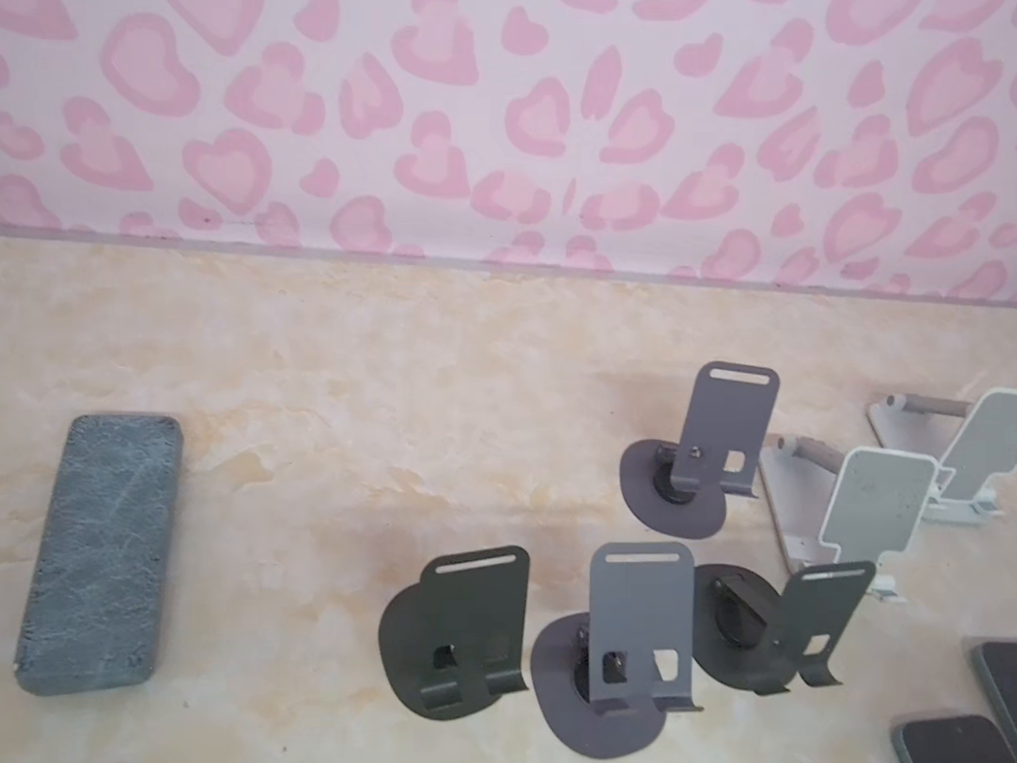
> how far between the black stand at 452,622 and the grey block at 97,590
Options: 0.294 m | 0.198 m
0.198 m
> Set the gripper width for the grey block: how wide is it?
Options: 0.035 m | 0.068 m | 0.018 m | 0.131 m
0.068 m
> how long the grey block in real life
Options: 0.349 m | 0.161 m
0.161 m
> How far away from the viewer does the black stand at 452,622 sit?
Options: 0.334 m | 0.225 m | 0.498 m | 0.151 m
0.334 m
